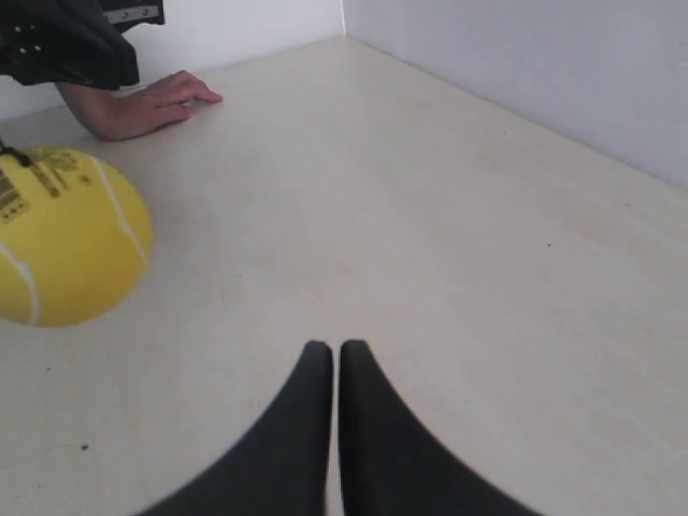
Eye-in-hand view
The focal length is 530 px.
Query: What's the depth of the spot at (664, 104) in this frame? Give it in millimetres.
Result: Roughly 434 millimetres.
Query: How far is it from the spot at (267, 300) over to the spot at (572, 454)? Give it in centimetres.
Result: Roughly 21.9 centimetres.
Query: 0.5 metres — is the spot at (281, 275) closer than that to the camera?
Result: Yes.
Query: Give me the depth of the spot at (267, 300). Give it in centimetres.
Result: Roughly 39.1 centimetres.
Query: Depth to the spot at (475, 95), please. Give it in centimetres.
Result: Roughly 66.8 centimetres.
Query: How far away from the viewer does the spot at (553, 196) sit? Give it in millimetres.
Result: Roughly 466 millimetres.
